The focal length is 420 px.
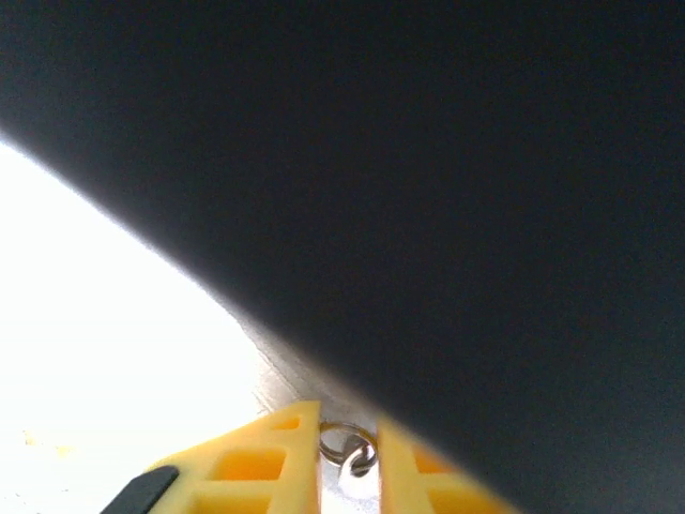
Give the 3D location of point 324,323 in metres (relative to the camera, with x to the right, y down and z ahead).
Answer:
(-0.004, 0.014, 0.090)

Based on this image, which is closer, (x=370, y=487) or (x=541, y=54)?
(x=541, y=54)

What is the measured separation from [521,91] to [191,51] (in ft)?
0.200

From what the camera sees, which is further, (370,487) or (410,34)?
(370,487)

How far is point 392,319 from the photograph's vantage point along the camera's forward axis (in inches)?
3.54

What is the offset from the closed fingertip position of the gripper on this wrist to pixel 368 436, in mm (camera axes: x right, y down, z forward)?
(5, 7, 5)

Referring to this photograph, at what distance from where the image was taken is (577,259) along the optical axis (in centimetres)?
8.8

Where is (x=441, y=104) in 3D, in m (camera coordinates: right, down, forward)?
(0.018, -0.028, 0.077)

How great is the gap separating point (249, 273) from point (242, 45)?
4.2cm

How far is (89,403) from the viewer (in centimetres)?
9.2

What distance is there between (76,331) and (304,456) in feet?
0.186

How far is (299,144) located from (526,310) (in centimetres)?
5.9

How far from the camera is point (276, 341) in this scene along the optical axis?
0.089m

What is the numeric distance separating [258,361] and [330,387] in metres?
0.017

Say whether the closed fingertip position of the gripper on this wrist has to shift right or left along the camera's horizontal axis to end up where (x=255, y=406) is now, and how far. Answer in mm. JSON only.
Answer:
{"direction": "left", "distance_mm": 21}

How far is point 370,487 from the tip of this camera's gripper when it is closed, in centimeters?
2.4

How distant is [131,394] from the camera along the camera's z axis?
0.303 ft

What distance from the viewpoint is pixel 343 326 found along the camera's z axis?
9.0cm

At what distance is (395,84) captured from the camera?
0.245 feet

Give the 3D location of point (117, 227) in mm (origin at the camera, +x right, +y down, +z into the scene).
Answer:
(-45, -6, 82)

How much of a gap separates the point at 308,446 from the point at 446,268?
0.044 m

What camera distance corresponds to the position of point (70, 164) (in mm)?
78

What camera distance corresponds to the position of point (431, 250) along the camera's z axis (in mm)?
86

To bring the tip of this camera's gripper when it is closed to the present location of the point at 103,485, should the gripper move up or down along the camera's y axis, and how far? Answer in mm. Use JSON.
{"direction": "down", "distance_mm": 19}
